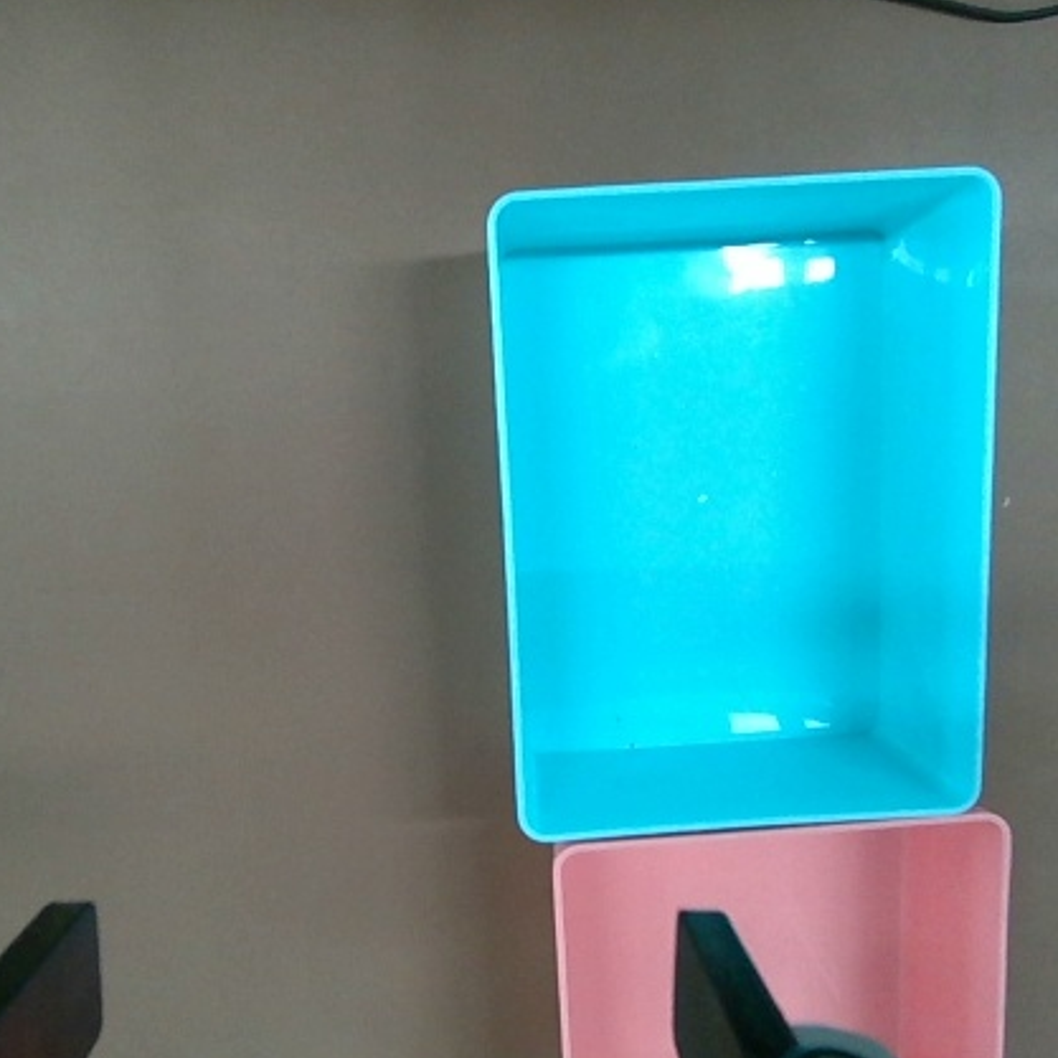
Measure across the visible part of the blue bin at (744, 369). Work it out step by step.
True span: about 25.1 cm
Edges: (505, 517), (986, 492)
Span in the image = sqrt((986 - 505)^2 + (517 - 492)^2) = 482 px
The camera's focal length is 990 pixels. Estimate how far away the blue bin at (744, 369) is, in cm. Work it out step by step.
Distance = focal length * true span / span in the image = 990 * 25.1 / 482 = 51.6 cm
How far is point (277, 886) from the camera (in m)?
0.608
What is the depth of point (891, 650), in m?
0.575
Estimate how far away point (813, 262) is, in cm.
55.4
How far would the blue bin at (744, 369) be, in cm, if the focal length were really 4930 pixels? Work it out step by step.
Distance = focal length * true span / span in the image = 4930 * 25.1 / 482 = 256.7 cm
